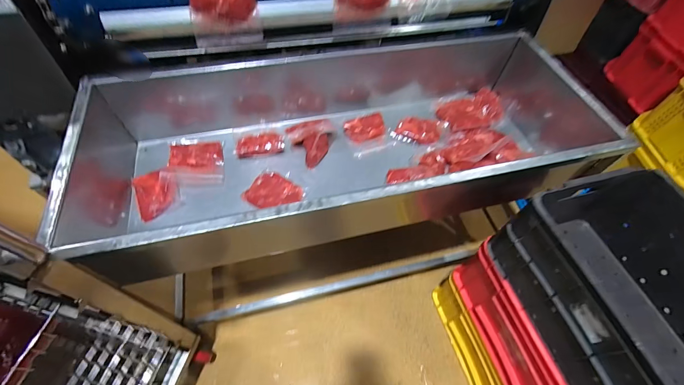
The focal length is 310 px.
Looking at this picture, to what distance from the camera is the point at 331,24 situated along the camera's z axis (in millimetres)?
863

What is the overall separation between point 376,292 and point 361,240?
0.254m

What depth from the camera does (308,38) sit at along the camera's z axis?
893 mm

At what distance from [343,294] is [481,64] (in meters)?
0.998

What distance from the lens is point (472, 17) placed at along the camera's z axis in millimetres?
1004

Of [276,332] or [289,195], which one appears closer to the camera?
[289,195]

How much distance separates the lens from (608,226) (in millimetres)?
846

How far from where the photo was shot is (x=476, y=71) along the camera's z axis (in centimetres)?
112.7

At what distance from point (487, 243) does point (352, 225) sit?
67.1 centimetres

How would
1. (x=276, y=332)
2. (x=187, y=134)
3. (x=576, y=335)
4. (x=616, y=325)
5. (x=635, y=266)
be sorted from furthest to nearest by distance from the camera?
(x=276, y=332) → (x=187, y=134) → (x=635, y=266) → (x=576, y=335) → (x=616, y=325)

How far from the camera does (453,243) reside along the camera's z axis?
56.66 inches

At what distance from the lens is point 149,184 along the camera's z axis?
0.864m

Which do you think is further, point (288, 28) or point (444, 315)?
point (444, 315)

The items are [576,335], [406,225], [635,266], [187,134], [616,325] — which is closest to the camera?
[616,325]

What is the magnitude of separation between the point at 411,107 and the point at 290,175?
582 millimetres

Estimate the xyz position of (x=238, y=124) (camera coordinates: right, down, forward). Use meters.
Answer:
(-0.351, -0.232, 1.056)

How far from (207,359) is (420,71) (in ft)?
4.263

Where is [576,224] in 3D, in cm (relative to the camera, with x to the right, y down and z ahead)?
(69.8, 9.5, 92.6)

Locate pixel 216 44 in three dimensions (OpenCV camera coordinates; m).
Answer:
(-0.330, -0.389, 0.817)

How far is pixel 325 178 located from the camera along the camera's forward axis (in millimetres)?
950

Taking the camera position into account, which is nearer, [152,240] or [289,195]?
[152,240]

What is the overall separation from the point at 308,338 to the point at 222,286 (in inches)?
16.09

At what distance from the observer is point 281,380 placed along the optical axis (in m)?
1.098
